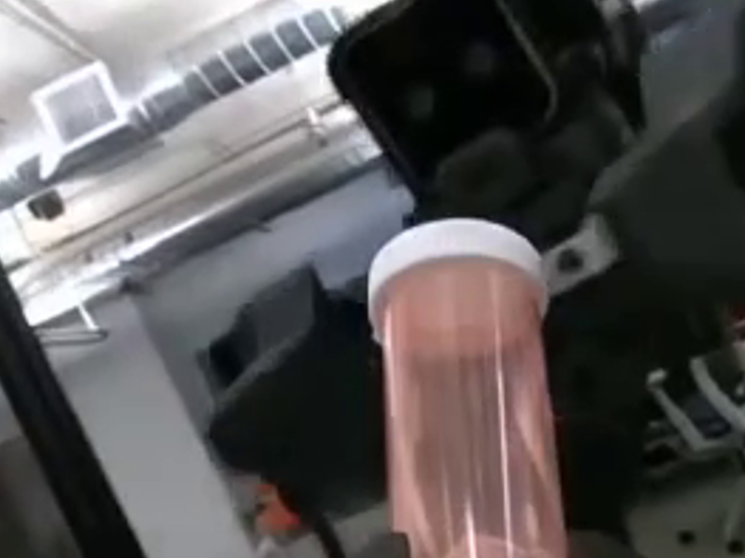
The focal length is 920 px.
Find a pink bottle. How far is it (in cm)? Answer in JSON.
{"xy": [471, 463], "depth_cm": 10.9}
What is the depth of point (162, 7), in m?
3.595
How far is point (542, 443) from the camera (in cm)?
11.3
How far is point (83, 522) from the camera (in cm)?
75.5
